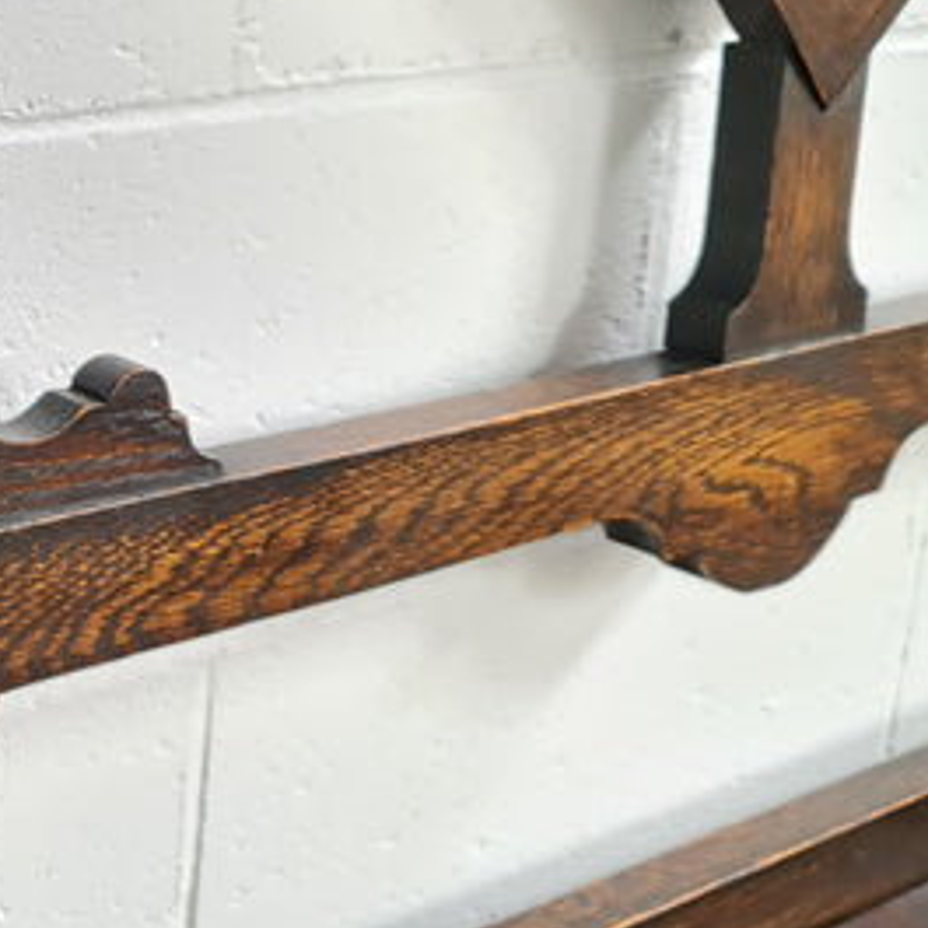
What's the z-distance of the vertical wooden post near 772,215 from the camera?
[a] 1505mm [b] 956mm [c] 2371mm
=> [b]
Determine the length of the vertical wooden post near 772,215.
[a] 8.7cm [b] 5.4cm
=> [a]
